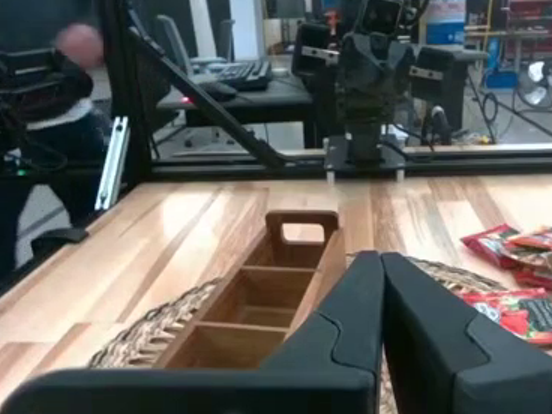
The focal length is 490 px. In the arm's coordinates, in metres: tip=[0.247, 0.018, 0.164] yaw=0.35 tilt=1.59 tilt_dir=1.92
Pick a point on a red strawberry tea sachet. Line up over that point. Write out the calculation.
Red strawberry tea sachet: pixel (527, 314)
Spot straight below the gripper: below the image
Offset right in the image ≈ 0.149 m
Offset up in the image ≈ 0.239 m
Image right, in the arm's axes = (cos(yaw), sin(yaw)) = (cos(0.35), sin(0.35)) = (0.939, 0.343)
Image up, in the arm's axes = (-sin(yaw), cos(yaw)) = (-0.343, 0.939)
Move = offset right · image right + offset up · image up = 0.149 · (0.939, 0.343) + 0.239 · (-0.343, 0.939) = (0.058, 0.276) m
Goal = tip + move = (0.247, 0.018) + (0.058, 0.276) = (0.305, 0.294) m
Length of the move = √(0.058² + 0.276²) = 0.282 m
Already lined up (within 0.02 m)? 0.282 ≥ 0.02, so no
